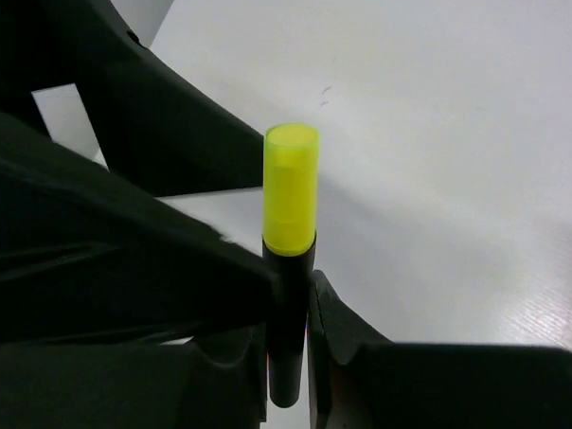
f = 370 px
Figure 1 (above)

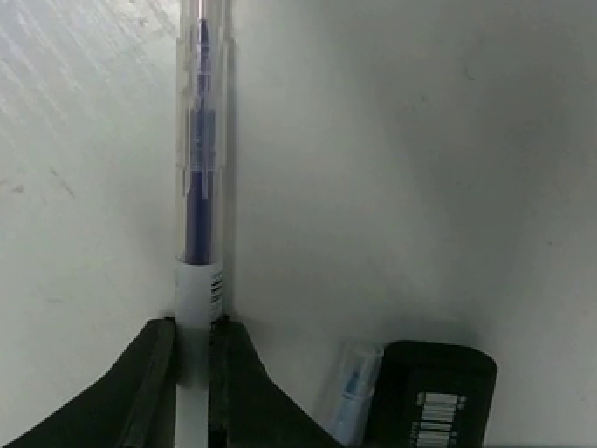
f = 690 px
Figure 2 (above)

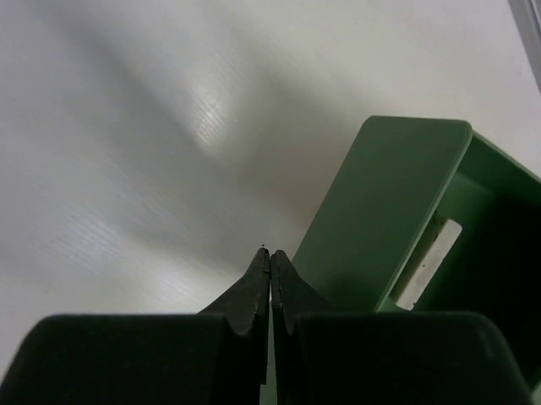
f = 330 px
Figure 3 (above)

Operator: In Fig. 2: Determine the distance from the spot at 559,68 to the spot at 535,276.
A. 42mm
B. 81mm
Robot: A. 42mm
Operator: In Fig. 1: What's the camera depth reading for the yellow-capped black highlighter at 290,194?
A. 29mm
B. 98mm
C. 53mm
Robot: B. 98mm
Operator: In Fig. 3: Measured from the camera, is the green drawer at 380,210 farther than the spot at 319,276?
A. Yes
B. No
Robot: B. No
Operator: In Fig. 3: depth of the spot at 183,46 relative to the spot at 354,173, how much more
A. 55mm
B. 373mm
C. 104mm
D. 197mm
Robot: C. 104mm
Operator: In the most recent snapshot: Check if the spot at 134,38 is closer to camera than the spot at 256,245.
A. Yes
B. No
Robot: A. Yes
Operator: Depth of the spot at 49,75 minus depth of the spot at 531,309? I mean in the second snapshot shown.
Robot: -21mm
